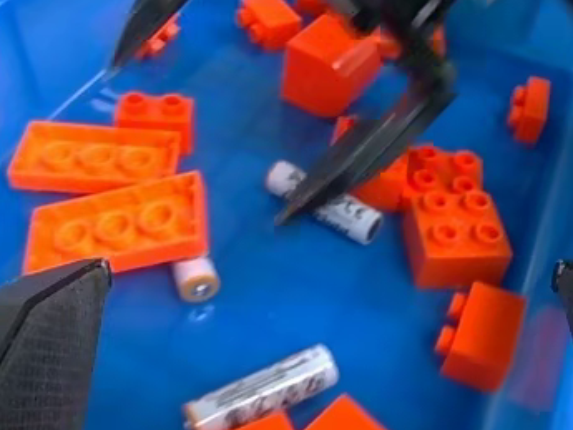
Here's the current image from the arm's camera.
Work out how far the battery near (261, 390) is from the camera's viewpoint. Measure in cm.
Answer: 18.2 centimeters
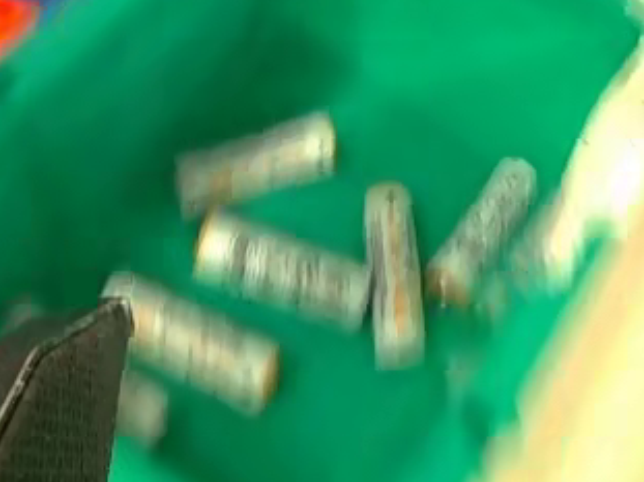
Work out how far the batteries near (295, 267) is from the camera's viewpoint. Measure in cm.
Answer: 22.5 centimeters
